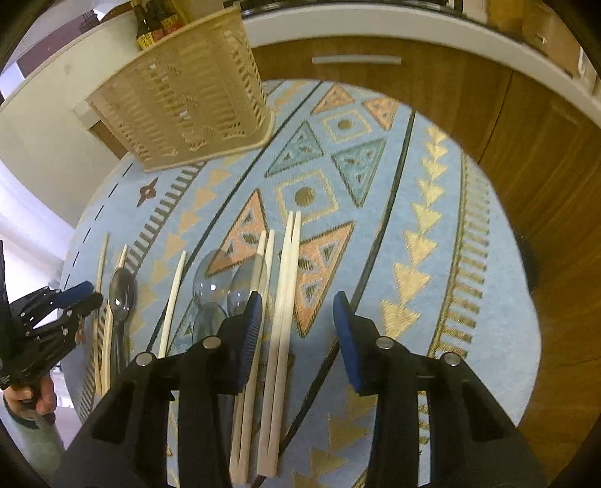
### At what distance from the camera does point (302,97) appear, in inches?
10in.

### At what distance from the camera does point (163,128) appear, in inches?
7in.

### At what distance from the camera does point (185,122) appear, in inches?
7in.

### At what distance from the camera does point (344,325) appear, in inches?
4in.

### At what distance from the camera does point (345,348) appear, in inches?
4in.

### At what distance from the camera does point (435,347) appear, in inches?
5in.

